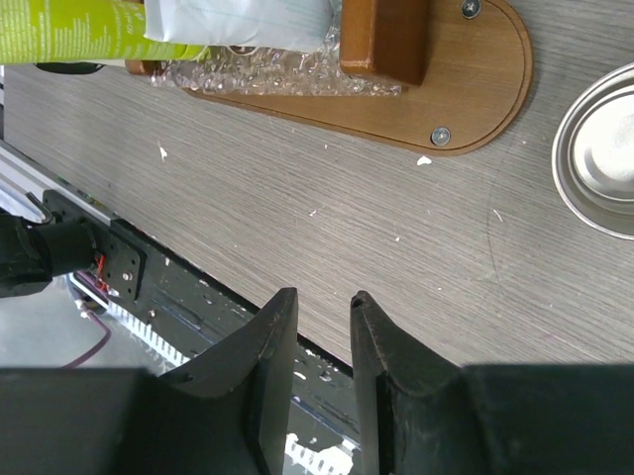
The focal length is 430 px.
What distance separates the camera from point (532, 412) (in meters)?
0.031

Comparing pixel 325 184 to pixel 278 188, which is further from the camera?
pixel 278 188

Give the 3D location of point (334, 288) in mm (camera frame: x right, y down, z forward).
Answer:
(16, 45, 376)

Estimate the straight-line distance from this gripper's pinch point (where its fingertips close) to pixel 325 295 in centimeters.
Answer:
23.6

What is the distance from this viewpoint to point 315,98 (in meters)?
0.322

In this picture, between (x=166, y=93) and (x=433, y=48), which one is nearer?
(x=433, y=48)

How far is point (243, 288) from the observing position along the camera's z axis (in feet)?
1.427

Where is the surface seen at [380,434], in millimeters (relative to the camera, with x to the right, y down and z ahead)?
(10, 31, 66)

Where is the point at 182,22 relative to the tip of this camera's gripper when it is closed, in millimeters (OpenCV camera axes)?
(-52, -102, 15)

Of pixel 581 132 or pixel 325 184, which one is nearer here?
pixel 581 132

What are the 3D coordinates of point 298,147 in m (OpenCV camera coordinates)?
(-0.015, -0.076, 0.367)

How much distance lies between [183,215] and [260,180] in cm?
11.3

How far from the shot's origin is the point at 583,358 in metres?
0.281

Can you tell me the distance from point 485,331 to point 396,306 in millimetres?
71

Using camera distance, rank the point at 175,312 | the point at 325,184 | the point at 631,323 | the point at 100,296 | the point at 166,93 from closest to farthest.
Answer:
the point at 631,323, the point at 325,184, the point at 166,93, the point at 175,312, the point at 100,296

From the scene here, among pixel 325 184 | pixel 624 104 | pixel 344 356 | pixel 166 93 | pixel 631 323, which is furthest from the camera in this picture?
pixel 166 93

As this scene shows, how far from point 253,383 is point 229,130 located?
1.195 ft

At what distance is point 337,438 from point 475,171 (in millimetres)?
277

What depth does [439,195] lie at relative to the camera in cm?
31.2

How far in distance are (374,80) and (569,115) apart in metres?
0.100

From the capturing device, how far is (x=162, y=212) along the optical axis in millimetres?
477

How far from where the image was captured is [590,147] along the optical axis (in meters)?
0.253

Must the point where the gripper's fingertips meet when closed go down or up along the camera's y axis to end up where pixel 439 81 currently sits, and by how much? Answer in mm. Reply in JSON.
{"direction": "up", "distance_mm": 119}

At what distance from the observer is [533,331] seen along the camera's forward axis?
0.967 ft

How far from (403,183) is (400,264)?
0.064 m

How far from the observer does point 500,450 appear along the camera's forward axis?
30 mm

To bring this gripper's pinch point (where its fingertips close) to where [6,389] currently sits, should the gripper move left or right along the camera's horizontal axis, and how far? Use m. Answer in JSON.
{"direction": "left", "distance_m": 0.026}
